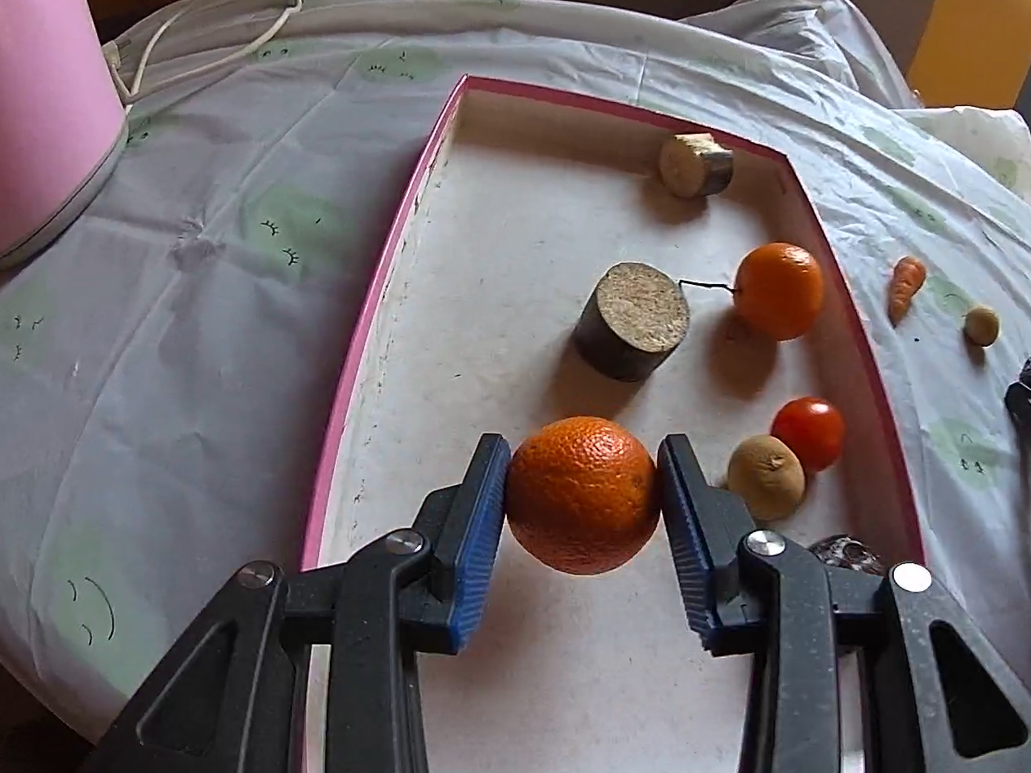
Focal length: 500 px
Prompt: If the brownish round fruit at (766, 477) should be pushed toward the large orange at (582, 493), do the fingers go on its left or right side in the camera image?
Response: right

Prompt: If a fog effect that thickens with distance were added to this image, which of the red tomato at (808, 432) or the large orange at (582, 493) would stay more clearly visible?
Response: the large orange

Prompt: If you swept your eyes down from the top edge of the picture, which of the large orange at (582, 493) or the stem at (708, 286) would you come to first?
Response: the stem

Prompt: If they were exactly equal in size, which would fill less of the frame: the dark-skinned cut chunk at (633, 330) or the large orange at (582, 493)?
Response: the dark-skinned cut chunk

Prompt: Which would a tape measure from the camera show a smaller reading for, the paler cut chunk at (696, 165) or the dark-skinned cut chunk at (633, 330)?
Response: the dark-skinned cut chunk

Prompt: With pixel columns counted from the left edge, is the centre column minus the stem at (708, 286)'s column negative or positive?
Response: negative

